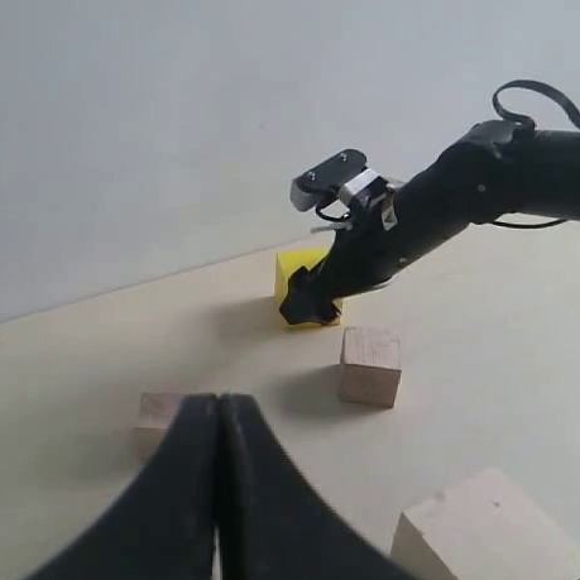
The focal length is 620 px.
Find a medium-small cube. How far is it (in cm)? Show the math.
Pixel: (373, 365)
Opposite edges: (365, 403), (375, 329)
Apparent size = sqrt((375 - 365)**2 + (403 - 329)**2) = 75 px
Physical size ~ 6.8 cm
Distance = focal length * physical size / apparent size = 620 * 6.8 / 75 = 56.2 cm
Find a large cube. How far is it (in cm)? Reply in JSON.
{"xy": [490, 551], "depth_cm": 37.4}
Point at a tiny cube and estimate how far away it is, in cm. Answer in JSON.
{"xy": [156, 417], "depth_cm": 51.1}
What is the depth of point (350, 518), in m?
0.479
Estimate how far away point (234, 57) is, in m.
0.621
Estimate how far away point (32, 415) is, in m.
0.568
